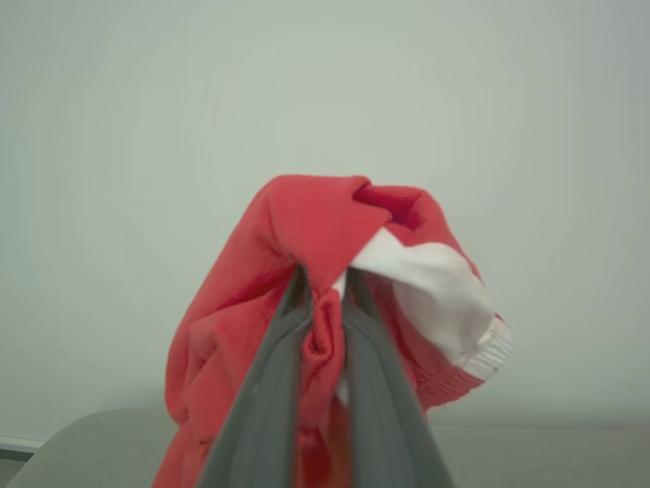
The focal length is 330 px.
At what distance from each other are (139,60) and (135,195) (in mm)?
174

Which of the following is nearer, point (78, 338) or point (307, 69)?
point (307, 69)

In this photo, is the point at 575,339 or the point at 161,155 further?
the point at 575,339

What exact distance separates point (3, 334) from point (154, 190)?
0.399 metres

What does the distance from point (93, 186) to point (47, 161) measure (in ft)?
0.228

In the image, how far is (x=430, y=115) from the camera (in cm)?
43.9

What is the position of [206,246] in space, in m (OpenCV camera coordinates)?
(-0.175, 0.004, 0.485)

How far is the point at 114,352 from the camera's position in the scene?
1.785ft

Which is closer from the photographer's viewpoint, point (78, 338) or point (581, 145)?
point (581, 145)

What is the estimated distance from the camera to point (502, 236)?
48.9cm

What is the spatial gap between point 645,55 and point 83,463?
2.838 feet

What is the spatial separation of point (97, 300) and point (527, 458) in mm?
683

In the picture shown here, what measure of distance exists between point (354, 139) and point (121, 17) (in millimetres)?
326

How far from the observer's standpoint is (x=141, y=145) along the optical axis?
441 mm

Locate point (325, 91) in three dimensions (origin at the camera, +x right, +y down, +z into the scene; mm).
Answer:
(1, -196, 428)

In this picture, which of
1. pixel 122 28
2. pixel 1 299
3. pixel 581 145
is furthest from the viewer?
pixel 1 299

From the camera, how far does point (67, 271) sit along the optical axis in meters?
0.495

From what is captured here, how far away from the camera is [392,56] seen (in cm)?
41.9

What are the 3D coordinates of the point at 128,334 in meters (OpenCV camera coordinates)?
(-0.330, 0.152, 0.532)

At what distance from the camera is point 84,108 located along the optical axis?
0.424 metres

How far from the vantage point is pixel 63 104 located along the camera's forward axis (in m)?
0.421

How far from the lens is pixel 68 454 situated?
36.0cm

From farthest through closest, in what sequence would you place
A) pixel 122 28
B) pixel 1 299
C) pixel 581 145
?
1. pixel 1 299
2. pixel 581 145
3. pixel 122 28
